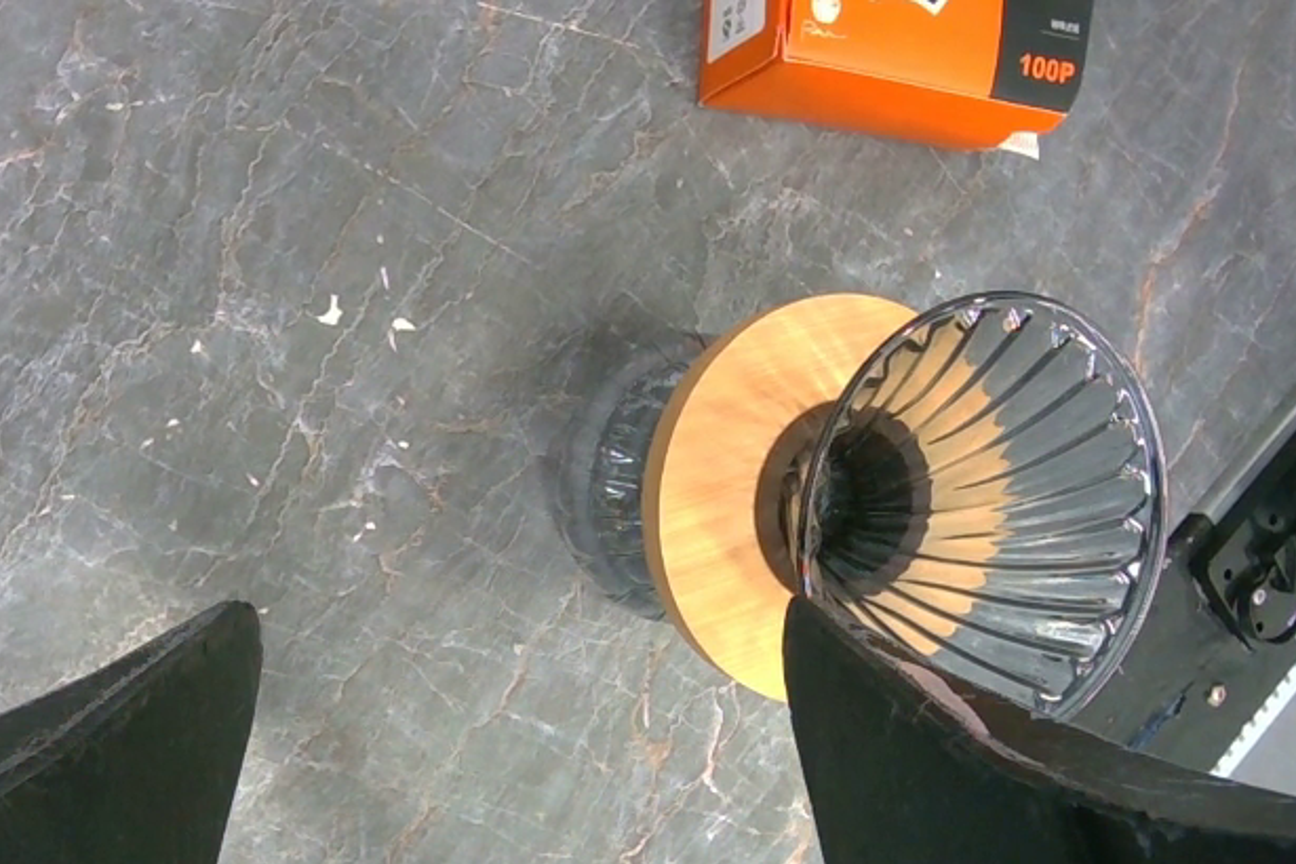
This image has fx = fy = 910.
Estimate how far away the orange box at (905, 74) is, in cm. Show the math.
True size ~ 14.2 cm
Opposite edges: (702, 74), (1082, 74)
Apparent size = 1082 - 702 = 380 px
Distance from the camera = focal length * true size / apparent size = 910 * 14.2 / 380 = 34.0 cm
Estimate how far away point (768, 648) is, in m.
0.260
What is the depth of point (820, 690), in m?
0.128
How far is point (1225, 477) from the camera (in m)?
0.463
